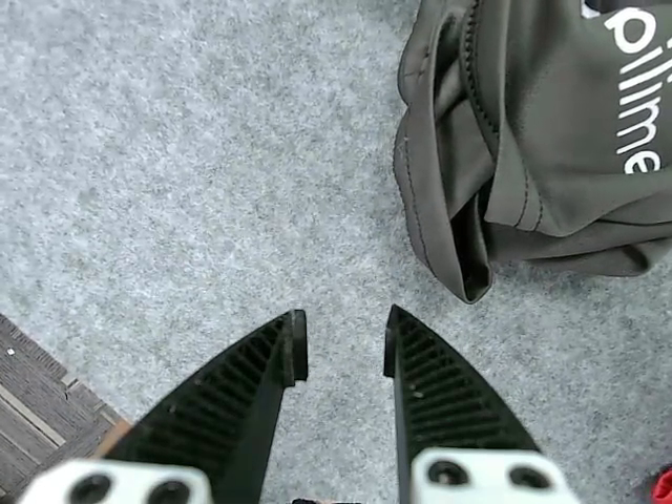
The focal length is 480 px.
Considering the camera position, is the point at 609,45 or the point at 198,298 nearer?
the point at 609,45

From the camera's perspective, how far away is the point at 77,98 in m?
0.208

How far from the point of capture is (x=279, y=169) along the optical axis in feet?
0.700

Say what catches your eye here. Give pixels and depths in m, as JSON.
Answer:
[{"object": "dark olive shirt", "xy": [526, 137], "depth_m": 0.154}]

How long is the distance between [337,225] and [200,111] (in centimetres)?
7.8

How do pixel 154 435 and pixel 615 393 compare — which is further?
pixel 615 393

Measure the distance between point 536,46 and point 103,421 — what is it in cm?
116.1

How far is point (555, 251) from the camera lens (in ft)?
0.577

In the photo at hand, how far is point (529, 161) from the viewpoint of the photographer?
15.9cm

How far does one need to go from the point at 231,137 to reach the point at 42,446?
1174 mm

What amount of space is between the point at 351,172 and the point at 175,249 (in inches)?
3.54

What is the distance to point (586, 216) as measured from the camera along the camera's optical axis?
0.160m

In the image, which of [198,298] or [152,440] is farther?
[198,298]

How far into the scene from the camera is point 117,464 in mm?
74

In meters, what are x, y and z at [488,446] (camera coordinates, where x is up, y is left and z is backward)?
(-0.034, -0.028, -0.081)

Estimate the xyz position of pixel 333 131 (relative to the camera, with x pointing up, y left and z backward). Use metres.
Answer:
(0.051, -0.004, -0.208)

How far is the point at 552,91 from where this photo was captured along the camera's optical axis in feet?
0.475

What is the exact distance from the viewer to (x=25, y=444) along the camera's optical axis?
108.8 centimetres
